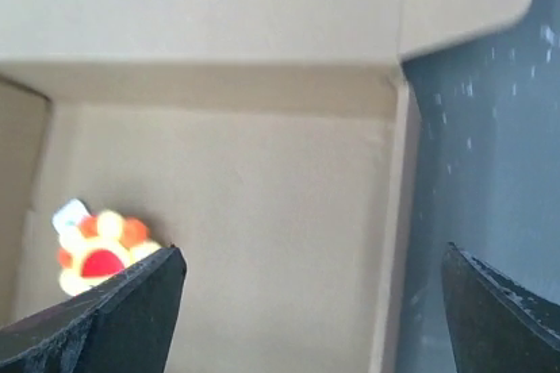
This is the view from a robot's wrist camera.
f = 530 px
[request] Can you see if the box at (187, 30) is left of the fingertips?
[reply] yes
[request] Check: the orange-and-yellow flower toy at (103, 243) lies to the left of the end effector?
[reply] yes
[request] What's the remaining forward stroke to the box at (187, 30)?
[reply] 15.4 centimetres
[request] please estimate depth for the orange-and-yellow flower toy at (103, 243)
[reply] 30.7 centimetres
